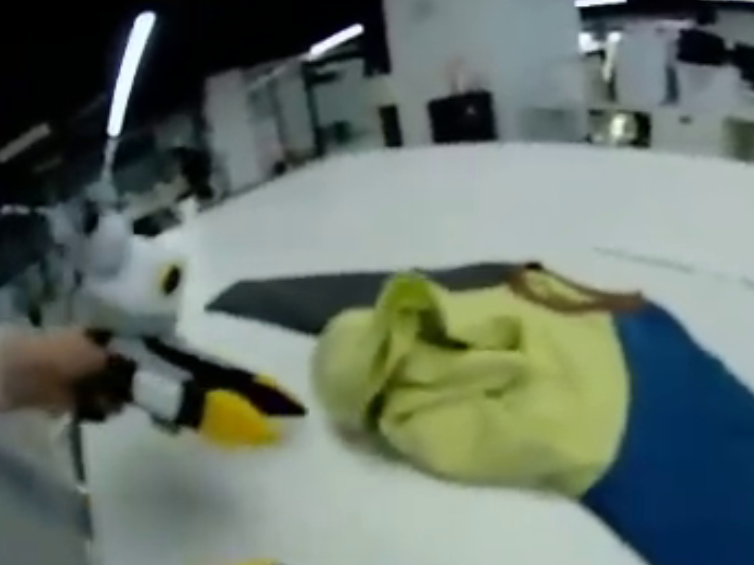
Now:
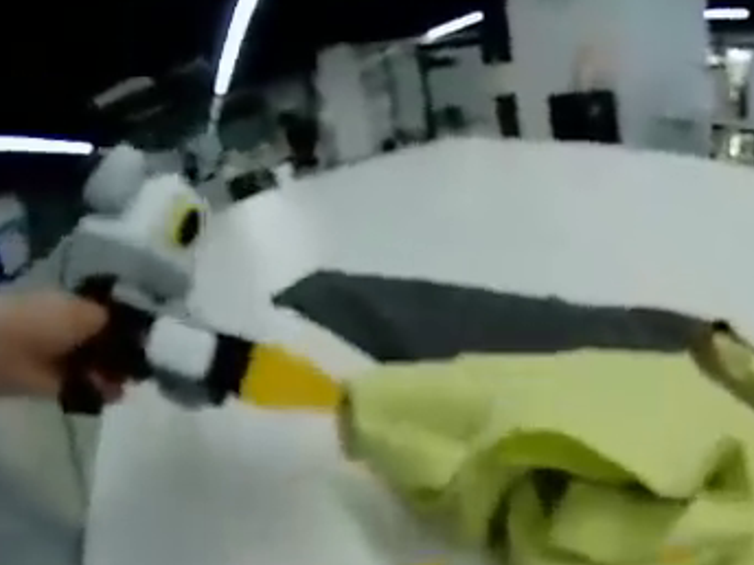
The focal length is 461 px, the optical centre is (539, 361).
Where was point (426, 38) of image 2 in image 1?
[310, 55]
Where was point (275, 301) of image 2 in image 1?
[207, 308]
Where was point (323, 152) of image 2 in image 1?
[217, 182]
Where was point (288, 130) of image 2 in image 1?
[182, 164]
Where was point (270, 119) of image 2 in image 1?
[162, 156]
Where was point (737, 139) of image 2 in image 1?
[619, 120]
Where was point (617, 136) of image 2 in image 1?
[493, 133]
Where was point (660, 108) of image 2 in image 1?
[534, 101]
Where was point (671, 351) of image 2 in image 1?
[493, 285]
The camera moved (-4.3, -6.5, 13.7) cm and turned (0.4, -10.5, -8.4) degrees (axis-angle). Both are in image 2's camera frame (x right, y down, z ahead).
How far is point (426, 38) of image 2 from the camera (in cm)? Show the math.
Same point in image 1: (310, 55)
Lens distortion: too large to triangulate
Depth by eye ≈ 457.3 cm
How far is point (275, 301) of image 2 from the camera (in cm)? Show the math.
Same point in image 1: (207, 308)
Lens distortion: too large to triangulate
Depth by eye ≈ 47.5 cm
